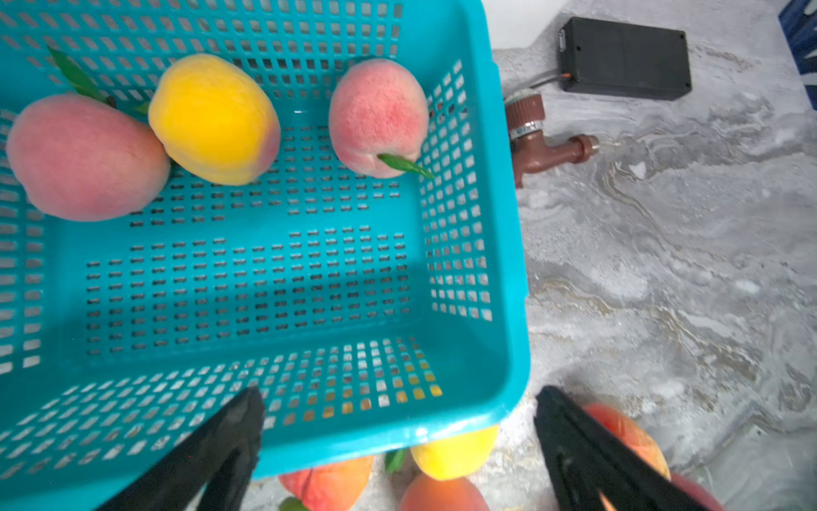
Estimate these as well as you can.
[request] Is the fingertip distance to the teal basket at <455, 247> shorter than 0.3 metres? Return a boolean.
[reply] True
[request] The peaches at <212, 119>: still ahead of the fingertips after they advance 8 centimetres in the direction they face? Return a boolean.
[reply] True
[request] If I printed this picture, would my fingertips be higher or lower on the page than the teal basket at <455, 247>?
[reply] Lower
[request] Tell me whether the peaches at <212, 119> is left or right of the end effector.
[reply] Left
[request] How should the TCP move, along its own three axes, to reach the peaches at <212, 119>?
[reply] Left by 0.115 metres / up by 0.072 metres / forward by 0.124 metres
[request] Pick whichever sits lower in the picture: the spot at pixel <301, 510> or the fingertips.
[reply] The spot at pixel <301, 510>
